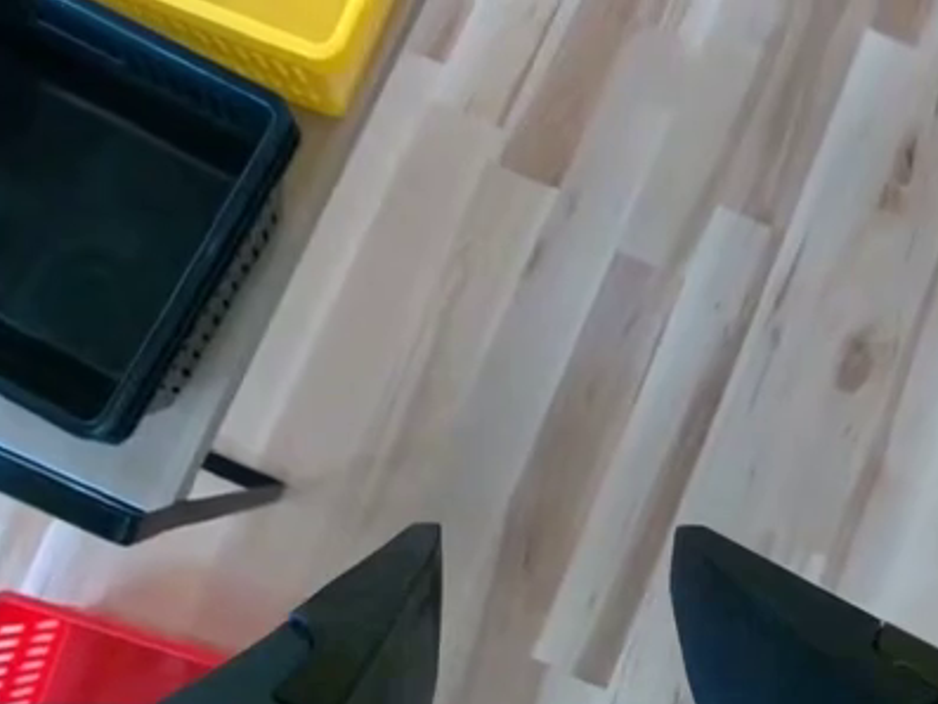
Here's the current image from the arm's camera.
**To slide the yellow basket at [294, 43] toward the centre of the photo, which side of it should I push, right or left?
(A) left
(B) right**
A

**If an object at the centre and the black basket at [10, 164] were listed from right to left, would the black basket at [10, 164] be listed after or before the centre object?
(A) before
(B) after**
B

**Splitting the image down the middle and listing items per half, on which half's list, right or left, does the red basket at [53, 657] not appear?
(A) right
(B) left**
A

